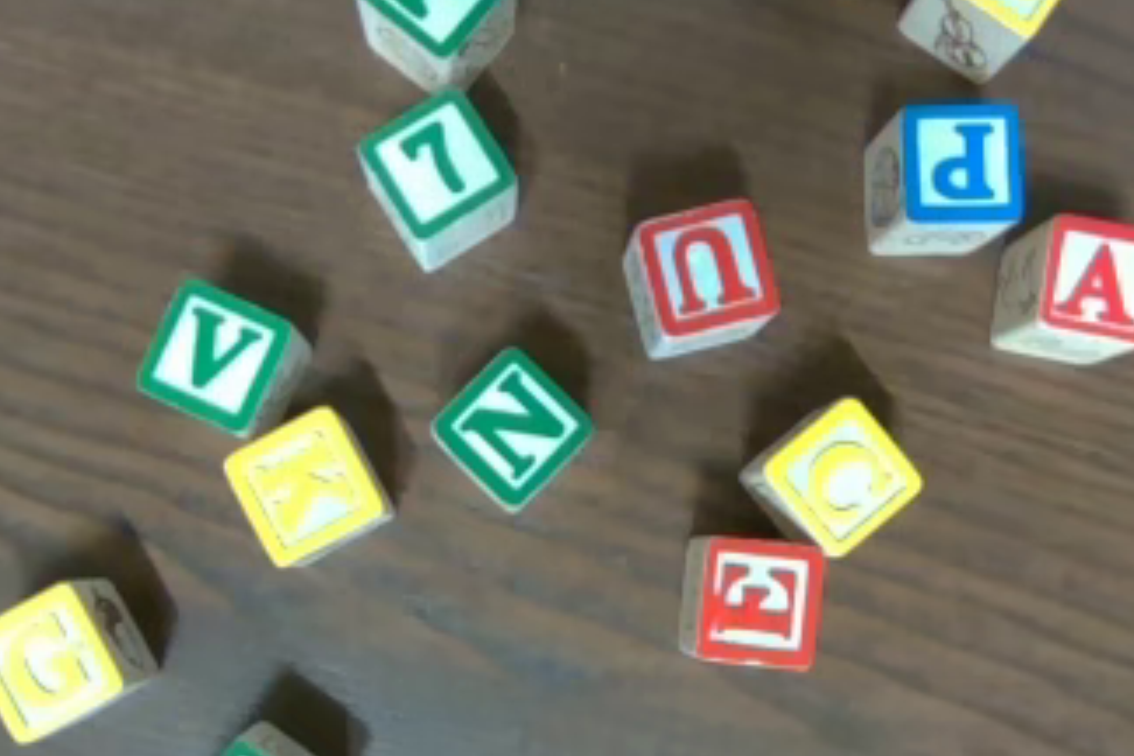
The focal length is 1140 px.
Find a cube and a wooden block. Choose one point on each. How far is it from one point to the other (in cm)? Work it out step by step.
Cube: pixel (432, 159), depth ≈ 27.9 cm
Wooden block: pixel (61, 652), depth ≈ 27.3 cm
Offset across the image ≈ 15.0 cm
Depth offset = 27.9 - 27.3 = 0.6 cm
Straight-line distance = √(offset across the image² + depth offset²) = √(15.0² + 0.6²) = 15.0 cm
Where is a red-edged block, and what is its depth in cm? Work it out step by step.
Pixel: (698, 260)
Edge pixels: (630, 295), (767, 263)
Span in the image = √((767 - 630)² + (295 - 263)²) = 141 px
Actual span ≈ 3.4 cm
Distance = focal length · actual span / span in the image = 1140 · 3.4 / 141 = 27.5 cm
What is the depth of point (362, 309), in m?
0.31
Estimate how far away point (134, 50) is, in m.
0.31
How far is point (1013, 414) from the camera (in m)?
0.31
